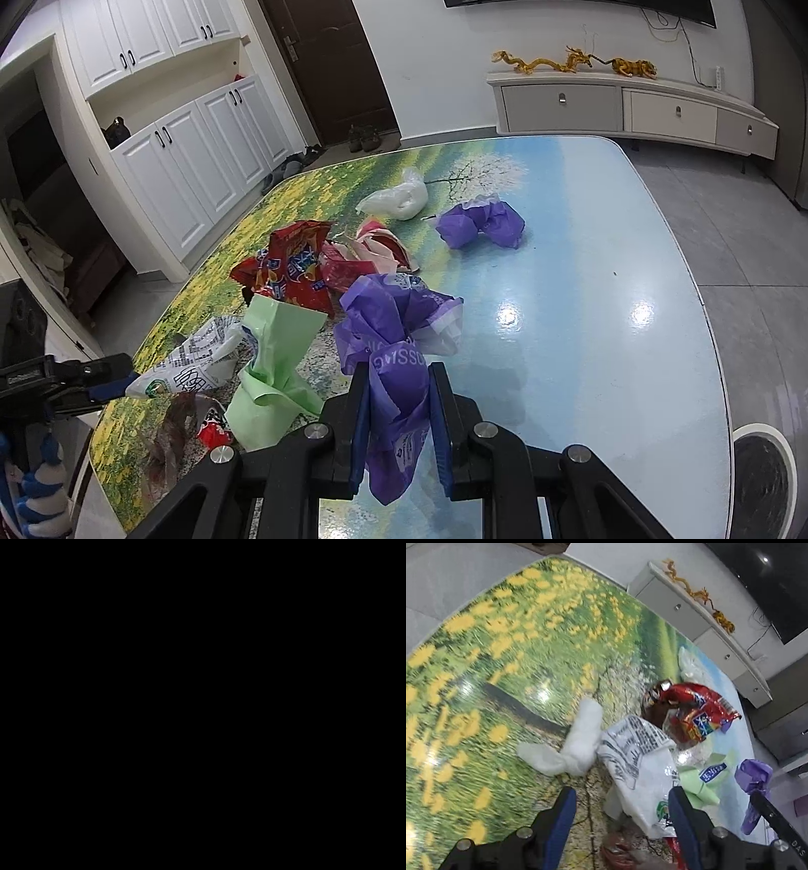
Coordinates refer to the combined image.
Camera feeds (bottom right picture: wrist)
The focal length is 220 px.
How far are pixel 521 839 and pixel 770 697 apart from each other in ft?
8.365

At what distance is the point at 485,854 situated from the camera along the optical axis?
0.197 ft

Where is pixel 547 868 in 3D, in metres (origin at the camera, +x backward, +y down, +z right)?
(-0.059, 0.056, -0.023)

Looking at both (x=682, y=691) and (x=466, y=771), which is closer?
(x=466, y=771)

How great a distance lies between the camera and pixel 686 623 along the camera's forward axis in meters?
1.490

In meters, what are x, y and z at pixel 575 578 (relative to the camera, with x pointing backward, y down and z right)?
(-0.354, -0.242, -0.062)

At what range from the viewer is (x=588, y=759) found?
15.1 cm

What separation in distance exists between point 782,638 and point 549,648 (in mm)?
2299

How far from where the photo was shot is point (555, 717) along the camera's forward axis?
183 millimetres

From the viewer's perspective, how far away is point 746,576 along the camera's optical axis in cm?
124.3

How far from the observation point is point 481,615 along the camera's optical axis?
7.65 inches

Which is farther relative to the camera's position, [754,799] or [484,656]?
[754,799]

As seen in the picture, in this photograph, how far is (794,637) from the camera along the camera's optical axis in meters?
1.471

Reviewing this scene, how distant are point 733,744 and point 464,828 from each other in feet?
1.397

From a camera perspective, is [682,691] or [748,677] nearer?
[682,691]

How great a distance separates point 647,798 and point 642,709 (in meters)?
0.124

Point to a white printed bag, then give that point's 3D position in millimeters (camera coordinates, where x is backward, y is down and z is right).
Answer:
(644,774), at (-162, 53, 29)

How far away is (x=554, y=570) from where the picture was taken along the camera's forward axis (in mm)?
334

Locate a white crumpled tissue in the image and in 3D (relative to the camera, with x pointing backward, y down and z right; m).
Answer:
(574, 746), at (-0.148, 0.028, -0.023)
